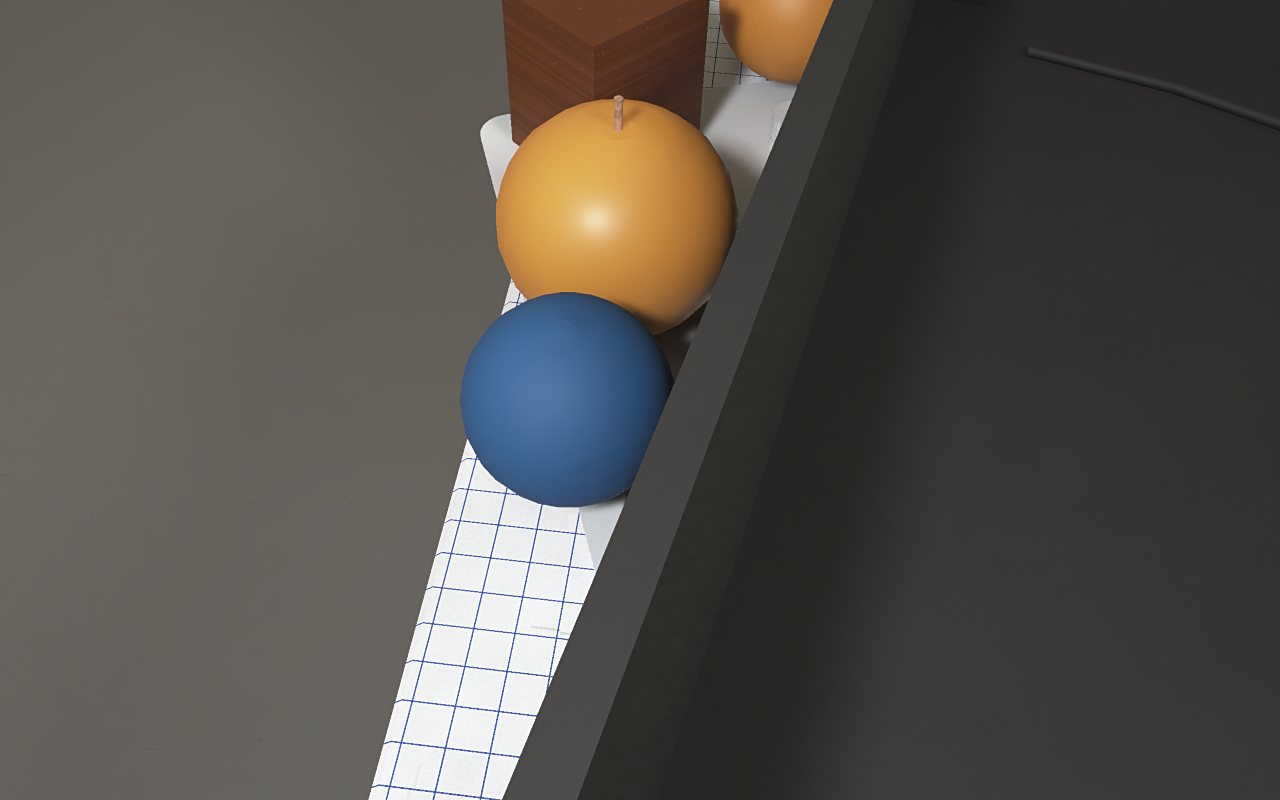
what is distance of the ball at column 564, row 398 to the camera
In cm, please. Answer in JSON.
Answer: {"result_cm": 27.6}
quick check: pixel column 714, row 481 or pixel column 1114, row 302 closer to cam? Answer in JSON.
Answer: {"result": "pixel column 714, row 481"}
Next, the distance between the ball at column 564, row 398 and pixel column 1132, row 165. In cm, please. Answer in JSON.
Answer: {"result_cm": 26.1}
Compare the depth of pixel column 131, row 361 and pixel column 874, row 592; which is closer to the camera? Answer in JSON.
Answer: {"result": "pixel column 874, row 592"}
